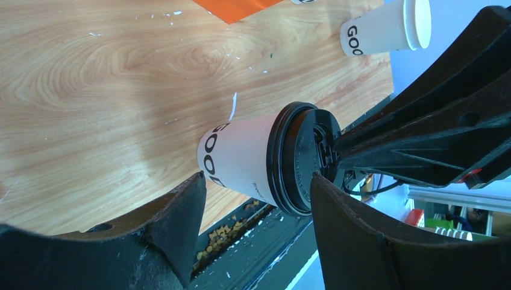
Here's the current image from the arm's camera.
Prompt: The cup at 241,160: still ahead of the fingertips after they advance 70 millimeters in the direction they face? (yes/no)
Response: no

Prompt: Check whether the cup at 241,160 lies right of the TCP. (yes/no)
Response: no

